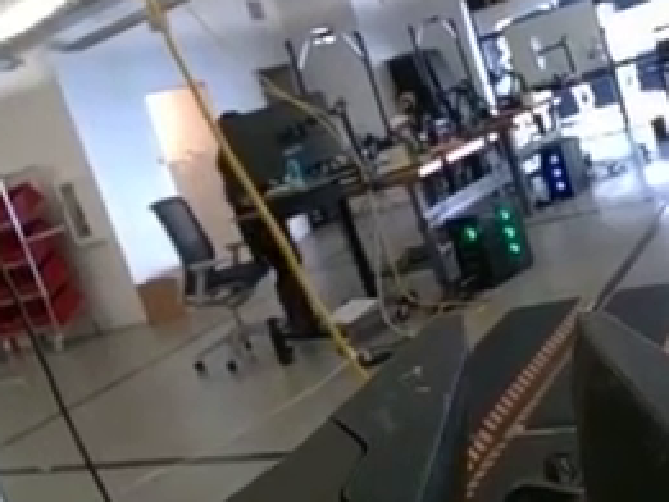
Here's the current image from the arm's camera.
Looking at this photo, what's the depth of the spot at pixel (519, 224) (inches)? 187.9
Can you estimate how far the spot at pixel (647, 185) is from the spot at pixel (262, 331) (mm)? 2655
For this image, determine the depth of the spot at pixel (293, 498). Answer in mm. 64
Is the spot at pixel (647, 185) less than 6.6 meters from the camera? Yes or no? yes
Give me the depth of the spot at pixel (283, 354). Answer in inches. 183.8
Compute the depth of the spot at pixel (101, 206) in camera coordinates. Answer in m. 6.020
